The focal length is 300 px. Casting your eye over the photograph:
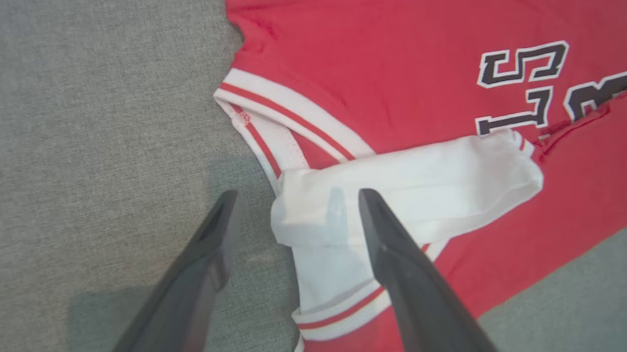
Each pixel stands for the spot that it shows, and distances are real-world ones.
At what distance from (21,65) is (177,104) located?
70 mm

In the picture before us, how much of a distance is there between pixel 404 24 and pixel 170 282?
0.172 metres

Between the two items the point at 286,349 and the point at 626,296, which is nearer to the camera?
the point at 286,349

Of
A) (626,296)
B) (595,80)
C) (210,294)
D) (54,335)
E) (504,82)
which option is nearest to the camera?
(210,294)

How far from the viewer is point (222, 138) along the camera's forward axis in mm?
147

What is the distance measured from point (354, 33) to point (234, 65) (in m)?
0.068

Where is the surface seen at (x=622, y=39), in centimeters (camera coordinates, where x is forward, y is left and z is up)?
(21.4, -22.9, 10.2)

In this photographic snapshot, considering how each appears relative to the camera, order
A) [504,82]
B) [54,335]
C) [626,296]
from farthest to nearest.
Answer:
[626,296] → [504,82] → [54,335]

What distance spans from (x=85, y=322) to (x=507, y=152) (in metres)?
0.215

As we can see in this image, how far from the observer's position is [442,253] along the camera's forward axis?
169 millimetres

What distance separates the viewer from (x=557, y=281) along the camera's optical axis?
0.680ft

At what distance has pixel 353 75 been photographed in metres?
0.160

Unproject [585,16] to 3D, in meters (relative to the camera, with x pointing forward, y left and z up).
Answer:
(0.207, -0.193, 0.114)

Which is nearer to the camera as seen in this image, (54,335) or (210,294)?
(210,294)

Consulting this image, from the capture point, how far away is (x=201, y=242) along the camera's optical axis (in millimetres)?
82

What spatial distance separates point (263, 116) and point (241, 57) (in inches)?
1.14

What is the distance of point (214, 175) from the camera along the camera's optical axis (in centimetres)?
14.5

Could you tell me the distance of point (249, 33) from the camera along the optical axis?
0.467 ft

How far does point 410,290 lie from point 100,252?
13.3 centimetres

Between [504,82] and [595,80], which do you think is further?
[595,80]

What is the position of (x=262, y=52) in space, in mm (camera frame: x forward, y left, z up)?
(142, 24, 59)

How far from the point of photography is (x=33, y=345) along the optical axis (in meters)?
0.122

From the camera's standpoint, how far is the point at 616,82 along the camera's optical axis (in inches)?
8.27
